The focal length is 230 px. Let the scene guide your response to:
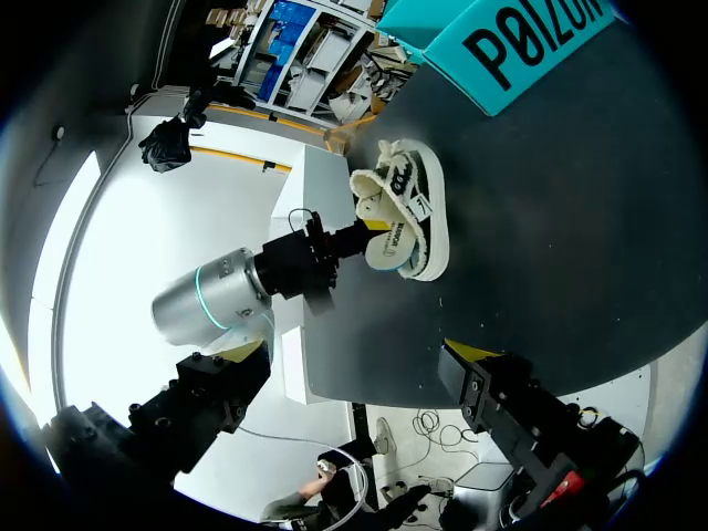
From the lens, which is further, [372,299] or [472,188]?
[372,299]

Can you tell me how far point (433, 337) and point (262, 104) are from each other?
2.454 metres

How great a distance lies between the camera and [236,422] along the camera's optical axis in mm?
70

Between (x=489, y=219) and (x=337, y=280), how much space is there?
42.2cm

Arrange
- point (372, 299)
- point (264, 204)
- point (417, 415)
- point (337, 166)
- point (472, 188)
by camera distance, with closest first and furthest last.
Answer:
point (472, 188), point (372, 299), point (337, 166), point (417, 415), point (264, 204)

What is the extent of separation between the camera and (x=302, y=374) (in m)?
1.162

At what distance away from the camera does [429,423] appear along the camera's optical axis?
3.603ft

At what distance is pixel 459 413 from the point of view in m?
0.951

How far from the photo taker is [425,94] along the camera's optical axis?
39.2cm

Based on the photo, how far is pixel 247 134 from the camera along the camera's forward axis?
1766 millimetres

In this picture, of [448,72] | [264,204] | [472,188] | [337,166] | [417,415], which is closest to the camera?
[448,72]

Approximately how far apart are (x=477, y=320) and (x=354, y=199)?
17.31 inches

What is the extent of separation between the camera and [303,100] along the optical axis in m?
1.831

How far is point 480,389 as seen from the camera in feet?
0.212

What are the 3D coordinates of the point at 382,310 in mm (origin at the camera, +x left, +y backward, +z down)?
(-48, -439, 89)

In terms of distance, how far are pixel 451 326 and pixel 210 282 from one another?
1.079 ft

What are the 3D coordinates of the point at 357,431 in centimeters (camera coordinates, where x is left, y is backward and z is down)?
(-0.7, -157.2, 139.5)

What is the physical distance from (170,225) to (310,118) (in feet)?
5.537

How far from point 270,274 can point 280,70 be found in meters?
2.236

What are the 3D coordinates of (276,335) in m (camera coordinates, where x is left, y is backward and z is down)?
(0.576, -1.541, 0.513)

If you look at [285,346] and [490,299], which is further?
[285,346]

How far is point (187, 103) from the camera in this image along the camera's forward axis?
1.149 meters
